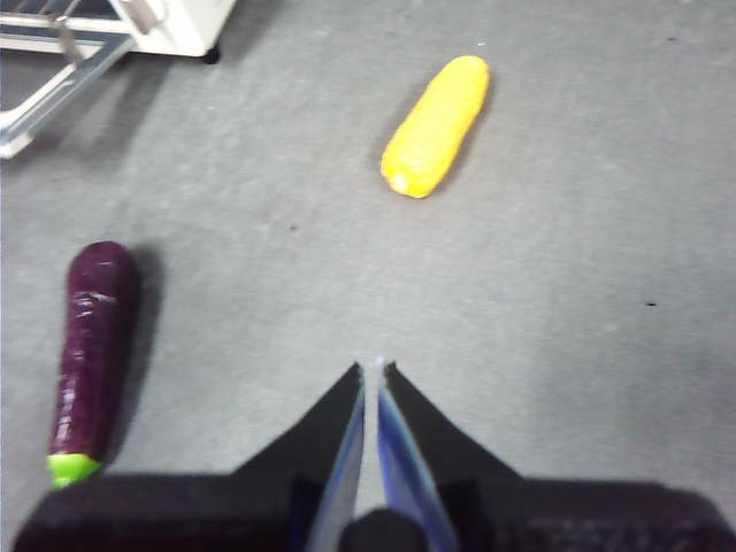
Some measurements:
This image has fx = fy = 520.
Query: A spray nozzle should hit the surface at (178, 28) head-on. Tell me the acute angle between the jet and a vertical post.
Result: roughly 87 degrees
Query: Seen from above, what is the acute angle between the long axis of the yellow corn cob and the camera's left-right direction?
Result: roughly 59 degrees
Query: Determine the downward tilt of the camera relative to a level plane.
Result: roughly 63 degrees
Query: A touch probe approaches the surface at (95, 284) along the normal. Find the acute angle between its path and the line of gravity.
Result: roughly 19 degrees
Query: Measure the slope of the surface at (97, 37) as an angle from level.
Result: roughly 1 degree
